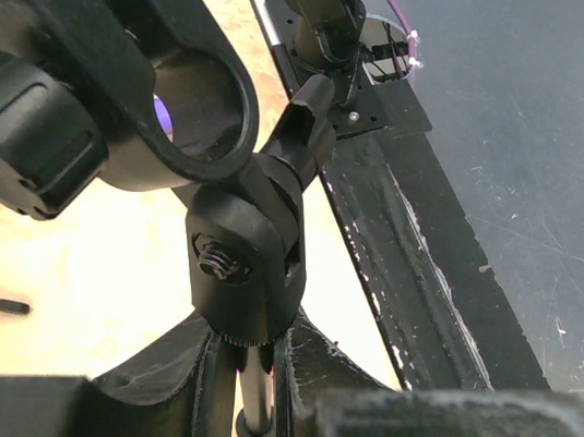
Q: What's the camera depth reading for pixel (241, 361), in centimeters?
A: 11.0
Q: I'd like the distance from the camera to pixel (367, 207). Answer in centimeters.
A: 42.8
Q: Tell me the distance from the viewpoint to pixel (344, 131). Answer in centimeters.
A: 45.2
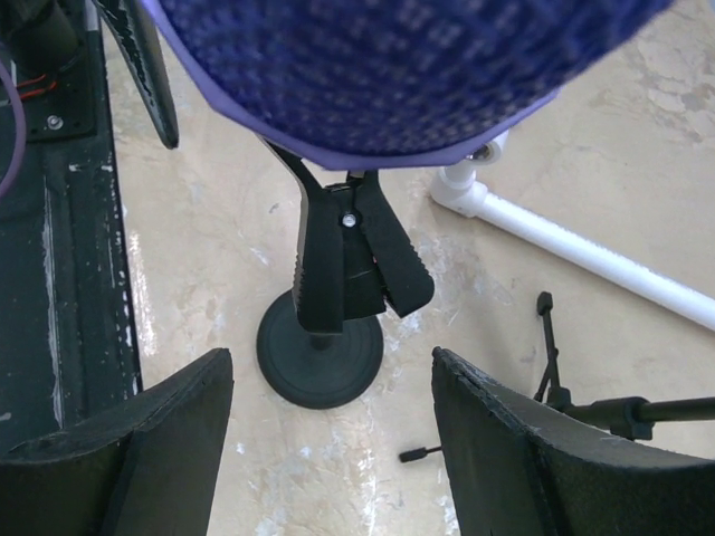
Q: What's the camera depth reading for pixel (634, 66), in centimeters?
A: 55.8
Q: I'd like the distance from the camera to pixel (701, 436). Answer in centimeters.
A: 43.1
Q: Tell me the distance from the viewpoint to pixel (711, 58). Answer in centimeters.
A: 57.2
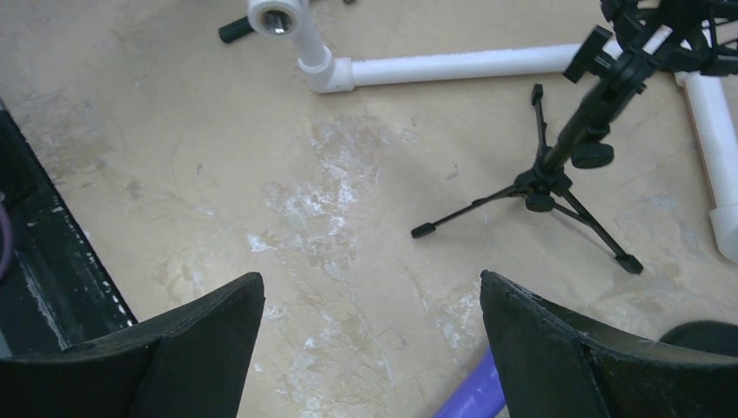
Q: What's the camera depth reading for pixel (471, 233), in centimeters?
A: 35.8
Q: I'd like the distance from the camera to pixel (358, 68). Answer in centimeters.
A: 38.8
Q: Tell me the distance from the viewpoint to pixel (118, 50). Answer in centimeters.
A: 46.6
